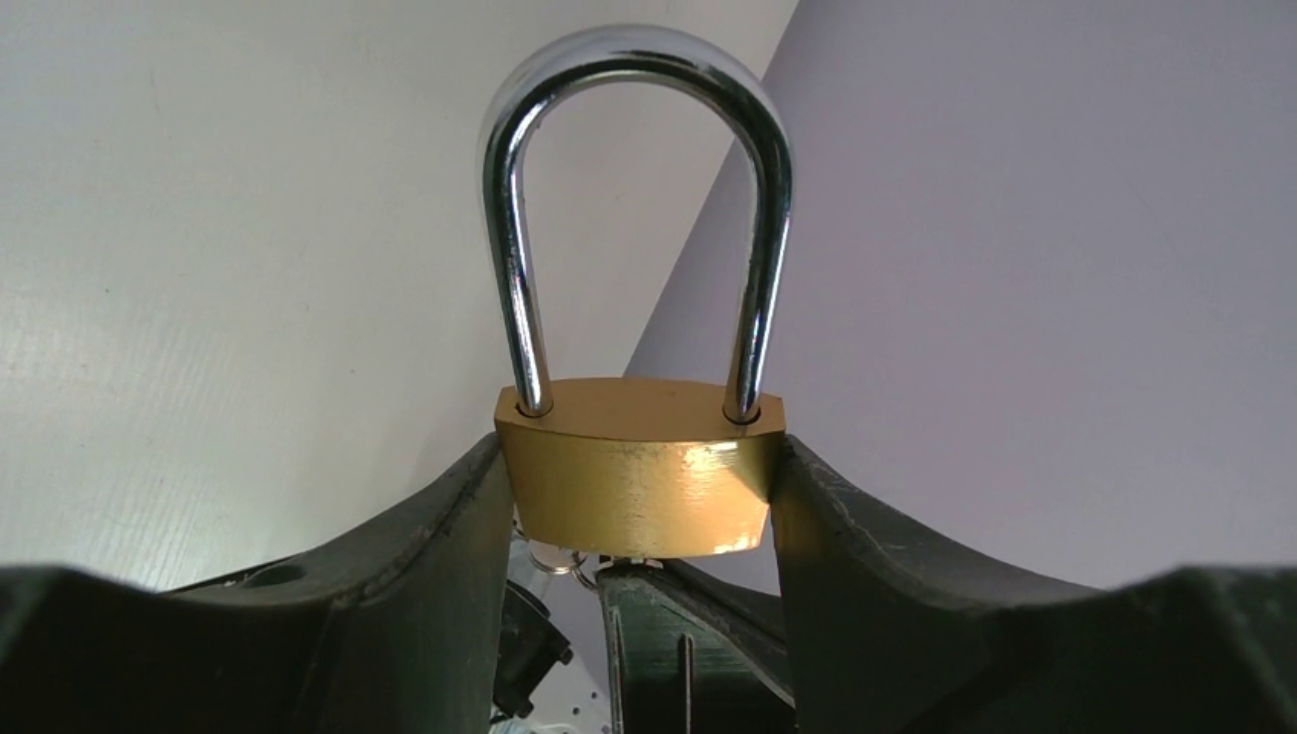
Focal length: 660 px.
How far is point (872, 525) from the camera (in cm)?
9.1
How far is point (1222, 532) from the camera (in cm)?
58.6
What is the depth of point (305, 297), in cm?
34.7
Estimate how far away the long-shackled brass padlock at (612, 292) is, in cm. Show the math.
Actual size ~ 4.7 cm
Edges: (499, 292), (776, 292)
Size in pixels = 776 - 499 = 277 px
Depth = focal length * actual size / size in pixels = 660 * 4.7 / 277 = 11.2 cm
